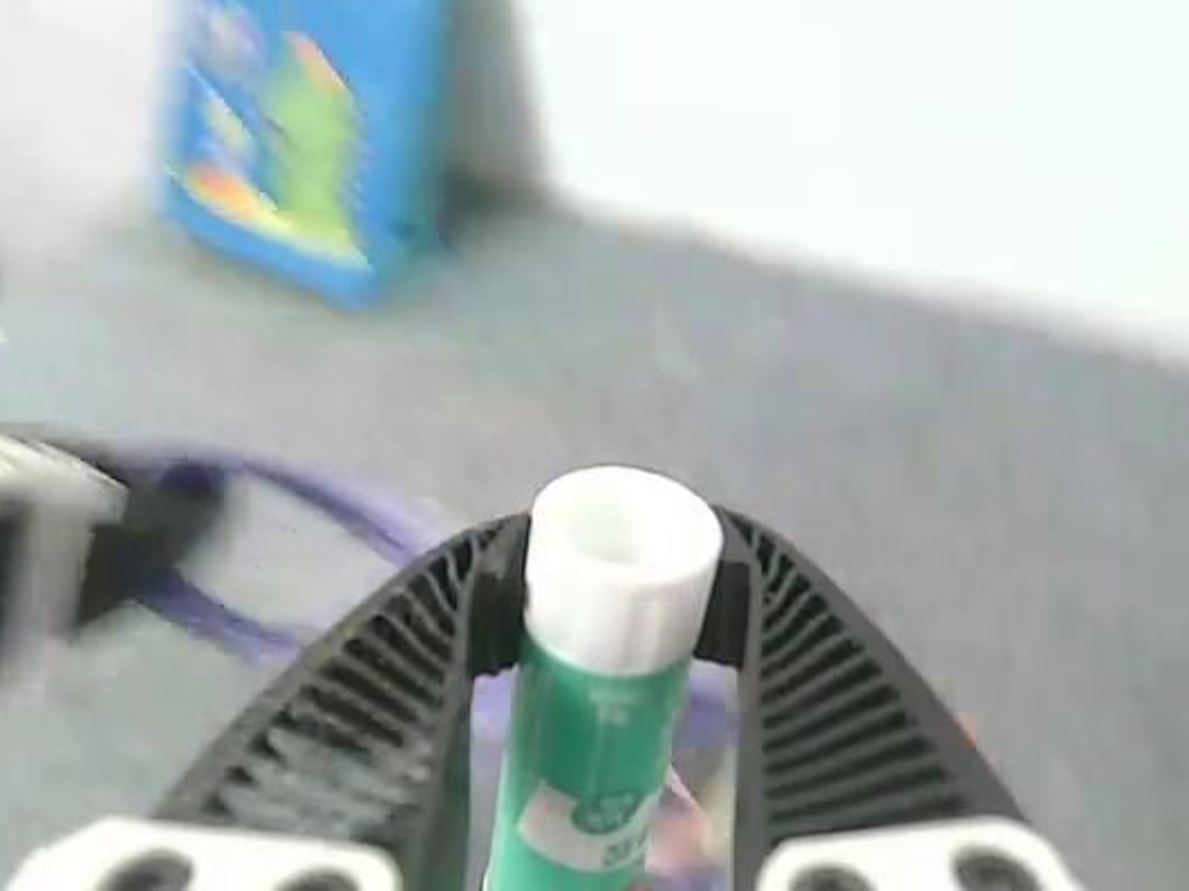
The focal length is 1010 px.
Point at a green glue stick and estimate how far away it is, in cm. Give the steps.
Pixel: (598, 713)
Edge pixels: (517, 673), (686, 695)
Apparent size = √((686 - 517)² + (695 - 673)²) = 170 px
Actual size ≈ 2.0 cm
Distance = focal length · actual size / apparent size = 1010 · 2.0 / 170 = 11.9 cm
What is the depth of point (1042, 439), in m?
0.470
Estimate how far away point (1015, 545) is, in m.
0.424
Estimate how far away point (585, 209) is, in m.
0.666
